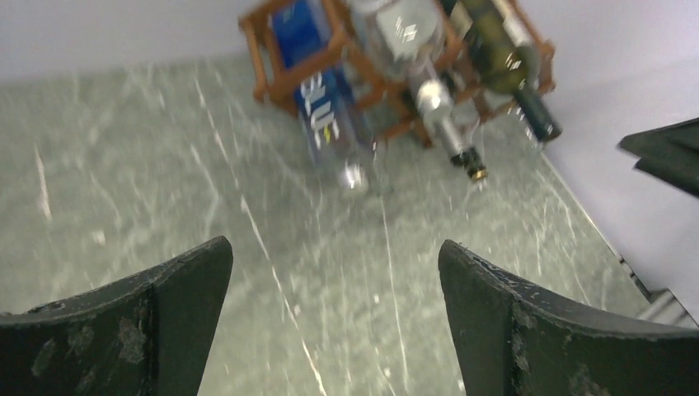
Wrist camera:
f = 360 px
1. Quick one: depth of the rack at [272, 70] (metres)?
0.439 metres, roughly.
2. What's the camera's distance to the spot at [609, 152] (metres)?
Its depth is about 0.679 metres.
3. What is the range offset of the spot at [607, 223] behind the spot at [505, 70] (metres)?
That's about 0.258 metres.
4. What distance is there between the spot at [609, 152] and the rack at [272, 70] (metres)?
That's roughly 0.647 metres.
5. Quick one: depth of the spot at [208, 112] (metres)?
0.561 metres from the camera.
